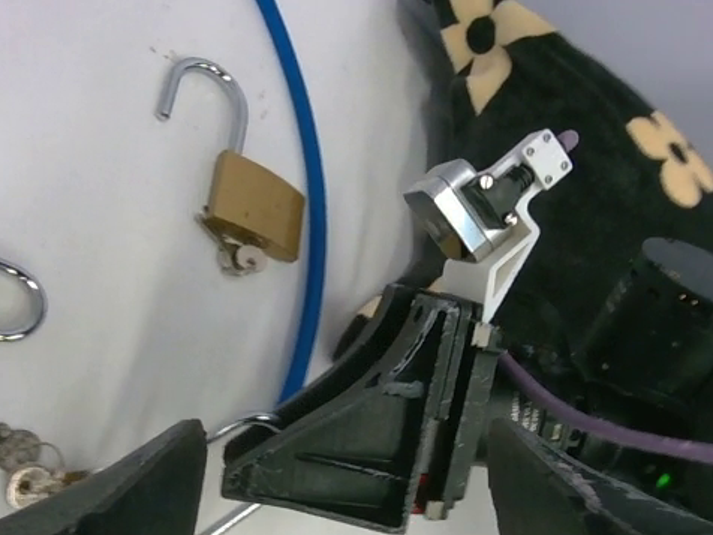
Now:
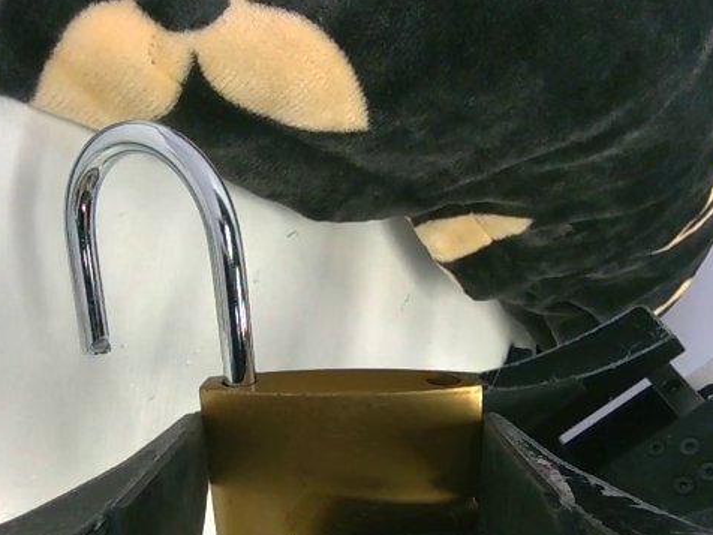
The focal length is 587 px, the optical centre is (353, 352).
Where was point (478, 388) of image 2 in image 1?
moved
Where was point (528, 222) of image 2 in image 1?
hidden
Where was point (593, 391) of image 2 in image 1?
moved
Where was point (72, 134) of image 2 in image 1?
hidden
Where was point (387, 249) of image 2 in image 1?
hidden
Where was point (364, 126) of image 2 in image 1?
hidden
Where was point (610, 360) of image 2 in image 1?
moved
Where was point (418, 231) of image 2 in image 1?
hidden
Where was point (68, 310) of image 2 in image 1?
hidden
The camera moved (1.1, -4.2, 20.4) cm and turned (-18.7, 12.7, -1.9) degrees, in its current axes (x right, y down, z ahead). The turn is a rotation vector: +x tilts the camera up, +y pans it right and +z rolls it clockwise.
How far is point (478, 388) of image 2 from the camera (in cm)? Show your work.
Same point in image 1: it moved, so can't triangulate
Depth ≈ 13.5 cm
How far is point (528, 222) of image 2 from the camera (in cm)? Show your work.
Same point in image 1: hidden, so can't triangulate
Depth ≈ 35.0 cm
